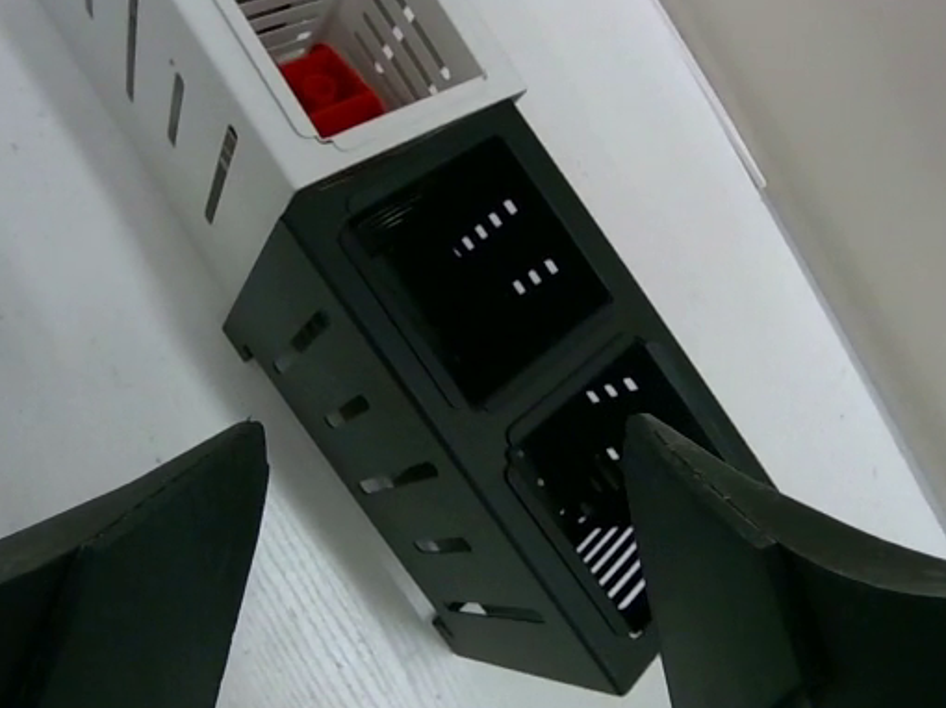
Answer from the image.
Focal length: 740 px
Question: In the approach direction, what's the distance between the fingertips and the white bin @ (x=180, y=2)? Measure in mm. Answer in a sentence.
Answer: In the pointing direction, the distance still to close between the jaws and the white bin @ (x=180, y=2) is 150 mm.

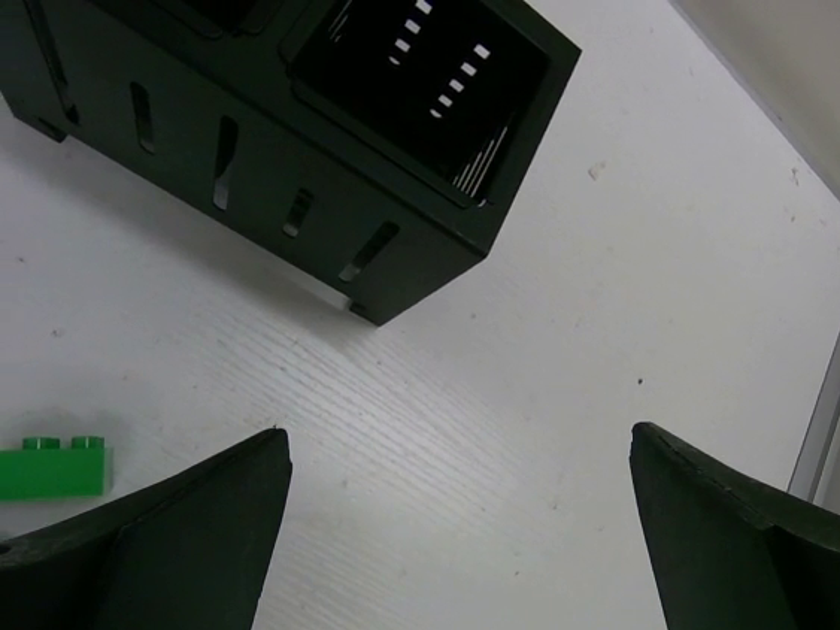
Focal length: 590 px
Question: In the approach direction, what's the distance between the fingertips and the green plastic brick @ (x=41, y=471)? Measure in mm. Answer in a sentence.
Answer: In the pointing direction, the distance still to close between the jaws and the green plastic brick @ (x=41, y=471) is 30 mm.

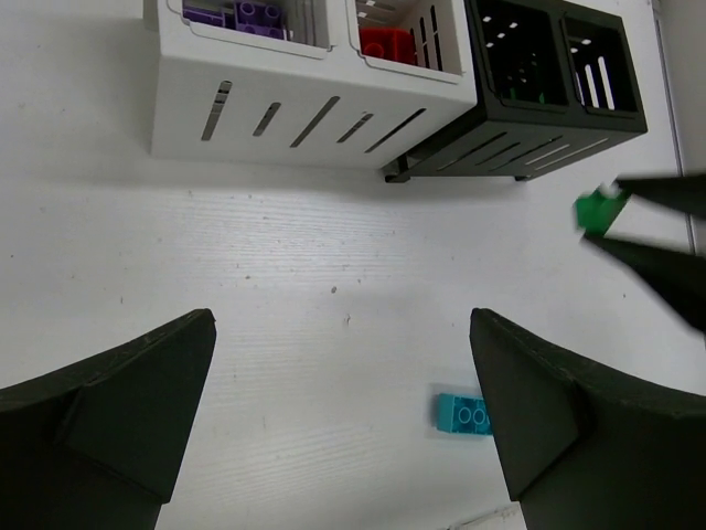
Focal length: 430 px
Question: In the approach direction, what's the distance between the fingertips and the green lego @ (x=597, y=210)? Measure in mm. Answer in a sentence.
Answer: In the pointing direction, the distance still to close between the jaws and the green lego @ (x=597, y=210) is 94 mm.

